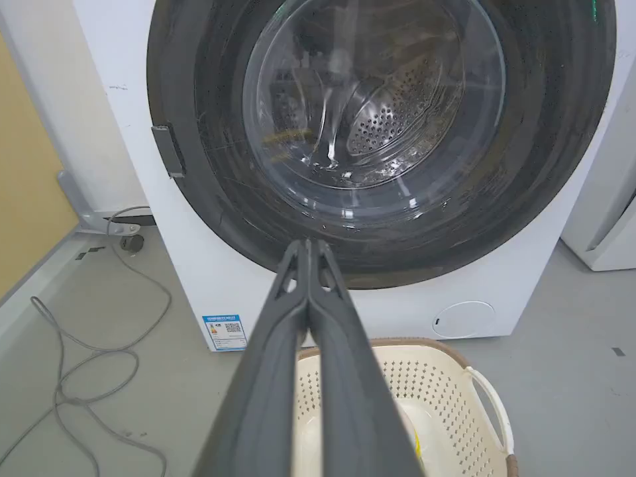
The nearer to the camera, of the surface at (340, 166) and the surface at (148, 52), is the surface at (148, 52).
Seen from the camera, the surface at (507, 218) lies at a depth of 417 millimeters.
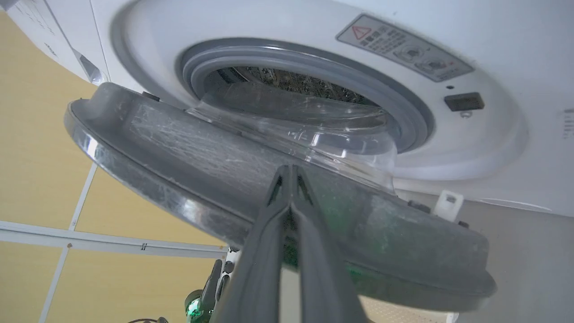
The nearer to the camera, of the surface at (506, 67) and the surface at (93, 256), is the surface at (506, 67).
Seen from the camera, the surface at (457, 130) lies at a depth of 205 millimeters.
